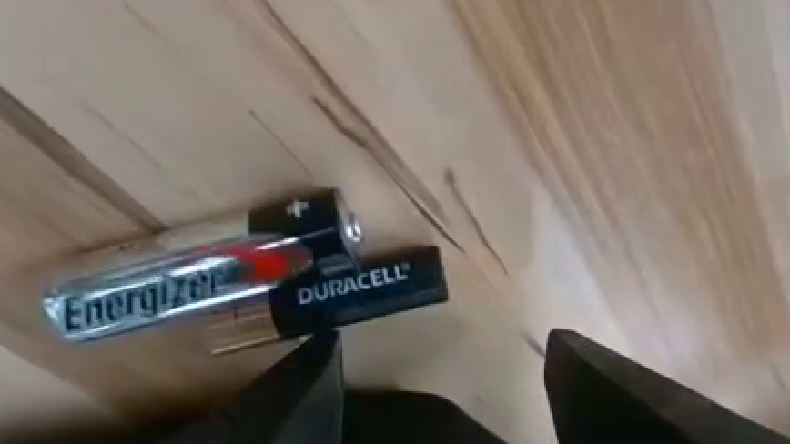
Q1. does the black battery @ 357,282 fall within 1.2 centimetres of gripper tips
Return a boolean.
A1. false

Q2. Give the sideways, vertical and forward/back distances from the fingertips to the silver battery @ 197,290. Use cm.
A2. left by 4 centimetres / up by 2 centimetres / back by 0 centimetres

